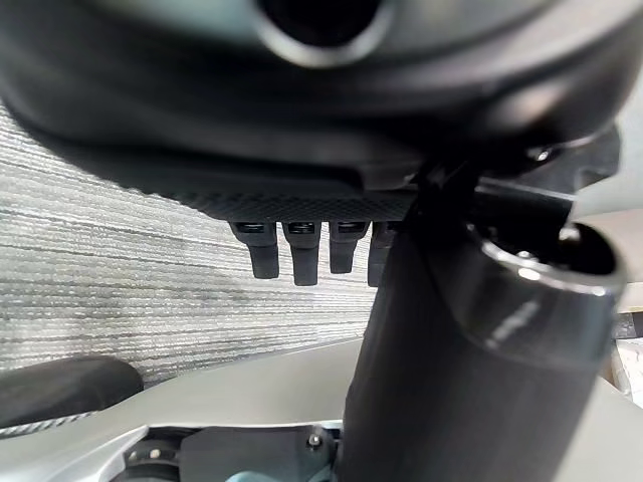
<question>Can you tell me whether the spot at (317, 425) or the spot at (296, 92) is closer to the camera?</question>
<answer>The spot at (296, 92)</answer>
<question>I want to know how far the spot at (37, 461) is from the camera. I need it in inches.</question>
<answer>Approximately 5.2in</answer>
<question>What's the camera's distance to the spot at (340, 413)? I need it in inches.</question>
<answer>Approximately 5.9in</answer>
